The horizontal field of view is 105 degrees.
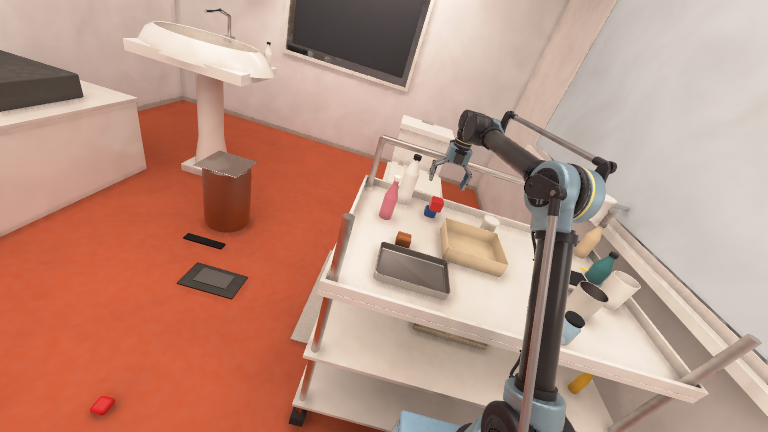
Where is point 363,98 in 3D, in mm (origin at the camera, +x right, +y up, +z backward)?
(-233, 1338, -3399)

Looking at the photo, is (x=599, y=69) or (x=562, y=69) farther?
(x=562, y=69)

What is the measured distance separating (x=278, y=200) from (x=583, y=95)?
7.652ft

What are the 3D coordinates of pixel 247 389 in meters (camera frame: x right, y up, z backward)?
(-0.576, -0.732, -1.260)

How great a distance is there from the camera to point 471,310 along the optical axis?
877 millimetres

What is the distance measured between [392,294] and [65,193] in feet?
7.094

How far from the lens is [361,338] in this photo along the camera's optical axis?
1.047m

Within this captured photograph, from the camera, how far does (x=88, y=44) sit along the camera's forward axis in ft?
8.038

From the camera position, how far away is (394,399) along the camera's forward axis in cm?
122.3

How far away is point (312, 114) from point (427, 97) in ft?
4.470

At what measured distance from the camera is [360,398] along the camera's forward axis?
1.190 m

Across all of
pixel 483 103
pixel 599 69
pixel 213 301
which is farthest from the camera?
pixel 483 103

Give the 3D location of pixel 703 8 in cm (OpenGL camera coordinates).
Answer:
(137.3, 89.2, -128.2)

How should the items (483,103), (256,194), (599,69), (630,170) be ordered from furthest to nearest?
(483,103) > (256,194) > (599,69) > (630,170)

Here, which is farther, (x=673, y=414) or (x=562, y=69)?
(x=562, y=69)

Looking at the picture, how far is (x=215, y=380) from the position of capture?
4.118 ft

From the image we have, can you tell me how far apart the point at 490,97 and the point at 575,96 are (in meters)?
1.279

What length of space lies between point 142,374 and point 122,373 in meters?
0.070

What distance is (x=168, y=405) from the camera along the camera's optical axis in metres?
1.143

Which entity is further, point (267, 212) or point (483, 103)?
point (483, 103)

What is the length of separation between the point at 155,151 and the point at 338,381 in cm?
253.4

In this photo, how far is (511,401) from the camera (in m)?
0.571

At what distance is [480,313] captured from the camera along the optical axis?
0.877 metres
